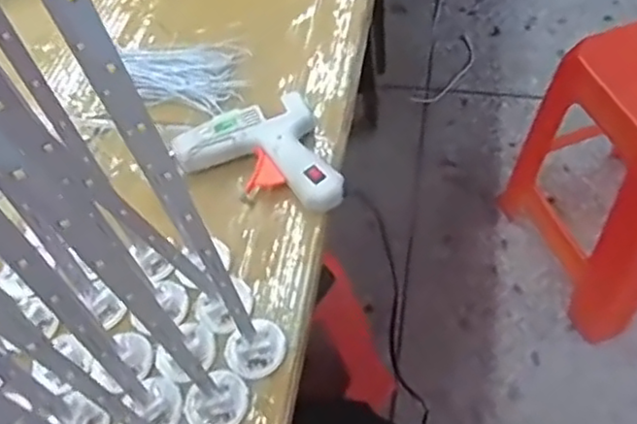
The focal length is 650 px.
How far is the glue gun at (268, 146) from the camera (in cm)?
51.3
